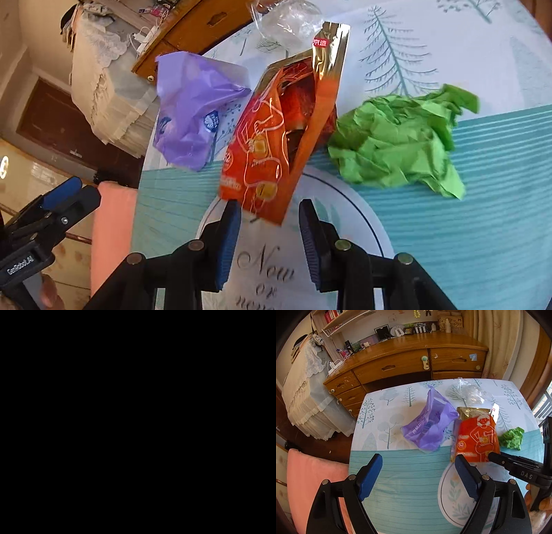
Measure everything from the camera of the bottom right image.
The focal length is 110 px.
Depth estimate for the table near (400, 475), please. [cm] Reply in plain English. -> The table near (400, 475) sits about 22.8 centimeters away.
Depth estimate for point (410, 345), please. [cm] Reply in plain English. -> Point (410, 345) sits about 45.9 centimeters away.
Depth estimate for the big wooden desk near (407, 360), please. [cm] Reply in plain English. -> The big wooden desk near (407, 360) sits about 51.1 centimeters away.
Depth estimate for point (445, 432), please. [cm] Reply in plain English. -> Point (445, 432) sits about 25.9 centimeters away.
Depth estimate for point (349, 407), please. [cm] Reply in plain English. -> Point (349, 407) sits about 87.9 centimeters away.
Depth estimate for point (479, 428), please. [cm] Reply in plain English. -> Point (479, 428) sits about 21.1 centimeters away.
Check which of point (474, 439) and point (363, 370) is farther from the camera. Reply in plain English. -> Looks like point (363, 370).
